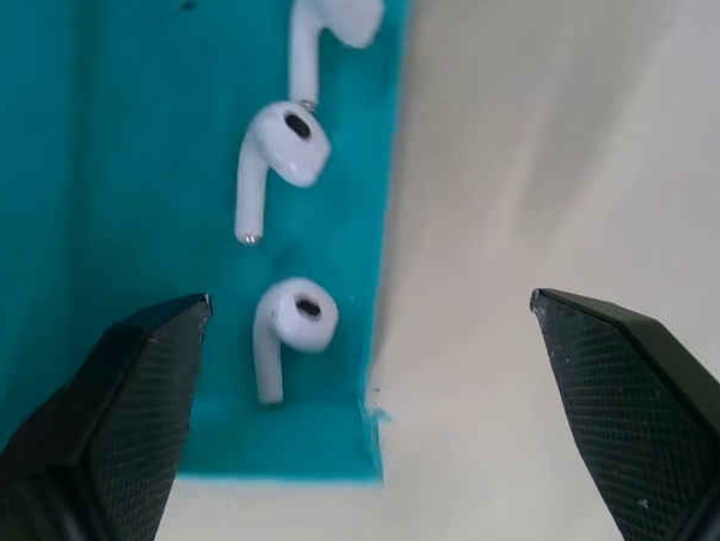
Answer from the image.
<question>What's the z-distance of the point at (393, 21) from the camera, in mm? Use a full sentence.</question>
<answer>As far as I can tell, the point at (393, 21) is 112 mm from the camera.</answer>
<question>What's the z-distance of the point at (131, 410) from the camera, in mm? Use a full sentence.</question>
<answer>As far as I can tell, the point at (131, 410) is 65 mm from the camera.</answer>
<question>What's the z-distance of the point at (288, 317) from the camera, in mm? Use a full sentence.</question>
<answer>As far as I can tell, the point at (288, 317) is 110 mm from the camera.</answer>
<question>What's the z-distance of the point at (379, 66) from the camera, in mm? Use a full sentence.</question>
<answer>As far as I can tell, the point at (379, 66) is 114 mm from the camera.</answer>
